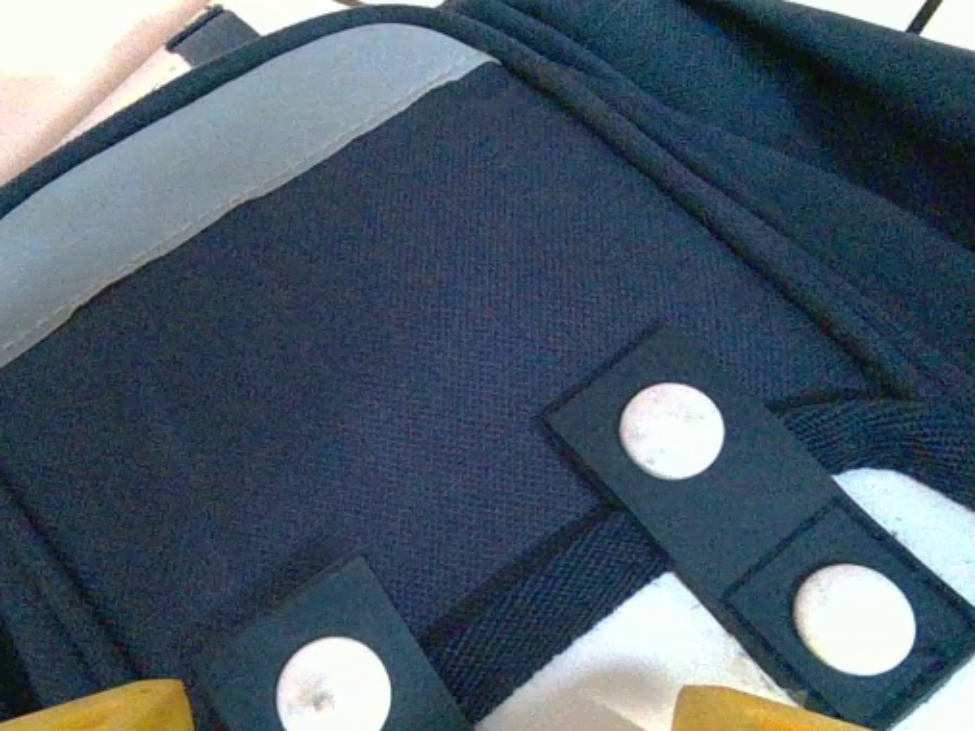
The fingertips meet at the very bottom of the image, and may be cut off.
Prompt: Quick one: is the white snap at (854, 620) leftward of the tool tip? (Y/N)
Response: N

Prompt: How far does the hand need to go straight ahead to be even with the white snap at (854, 620)? Answer in mm. Answer in a sentence.
Response: Along the gripper's pointing direction, the white snap at (854, 620) lies ahead of the fingertips by 8 millimetres.

Prompt: Where is the white snap at (854, 620) vertically relative to where my hand is pointing, in the wrist camera image? Answer in mm. Answer in a sentence.
Response: In the gripper's frame, the white snap at (854, 620)'s up/down displacement from the approach line is 10 millimetres up.

